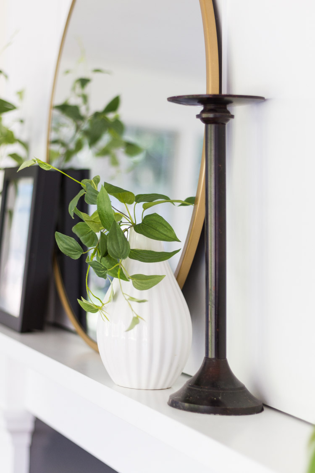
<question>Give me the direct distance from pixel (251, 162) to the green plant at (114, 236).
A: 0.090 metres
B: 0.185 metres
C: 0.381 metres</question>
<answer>B</answer>
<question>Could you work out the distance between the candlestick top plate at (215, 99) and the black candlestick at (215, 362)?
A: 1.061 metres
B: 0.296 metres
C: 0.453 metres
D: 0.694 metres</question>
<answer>B</answer>
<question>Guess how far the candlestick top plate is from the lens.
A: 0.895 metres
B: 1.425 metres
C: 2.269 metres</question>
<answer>A</answer>
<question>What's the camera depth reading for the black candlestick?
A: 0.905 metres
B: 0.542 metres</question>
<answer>A</answer>
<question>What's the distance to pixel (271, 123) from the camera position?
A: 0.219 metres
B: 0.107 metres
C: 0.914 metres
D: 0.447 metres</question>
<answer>C</answer>
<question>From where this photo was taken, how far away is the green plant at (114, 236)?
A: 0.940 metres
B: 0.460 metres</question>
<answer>A</answer>
